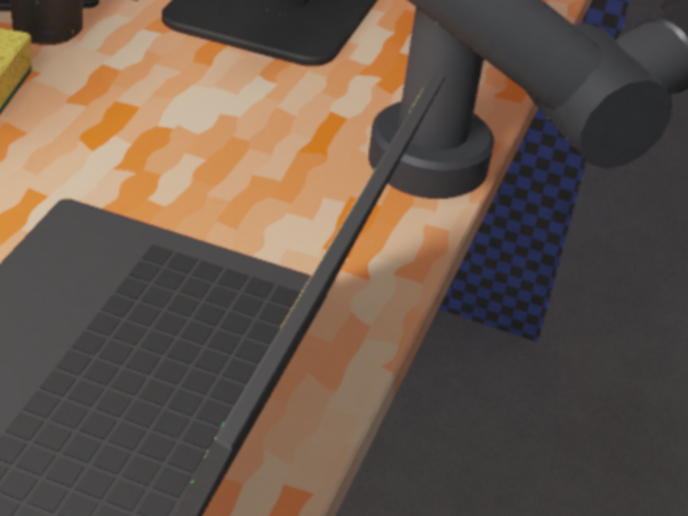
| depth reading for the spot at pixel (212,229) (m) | 0.881 |
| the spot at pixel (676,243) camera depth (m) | 2.335 |
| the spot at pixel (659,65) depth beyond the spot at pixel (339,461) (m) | 0.138 |
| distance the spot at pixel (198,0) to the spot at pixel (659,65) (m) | 0.448 |
